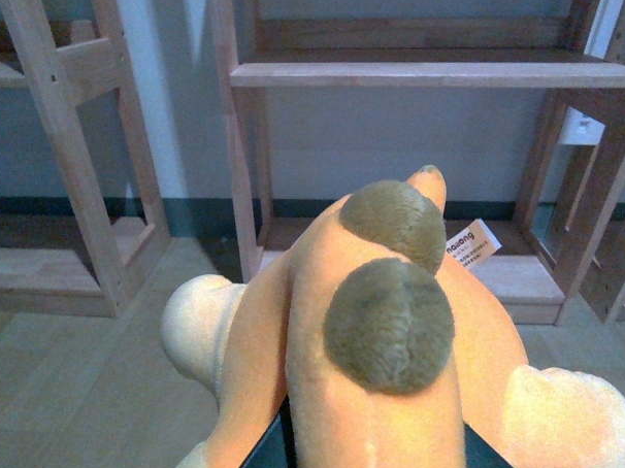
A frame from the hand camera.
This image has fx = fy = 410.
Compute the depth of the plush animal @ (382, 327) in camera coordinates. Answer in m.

0.062 meters

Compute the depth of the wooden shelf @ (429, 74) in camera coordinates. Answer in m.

0.573 meters

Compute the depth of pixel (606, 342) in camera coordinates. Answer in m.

0.755 meters

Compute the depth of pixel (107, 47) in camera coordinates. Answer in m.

0.755 meters

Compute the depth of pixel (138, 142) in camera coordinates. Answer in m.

0.905 meters

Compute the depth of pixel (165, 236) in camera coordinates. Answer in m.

1.021 meters

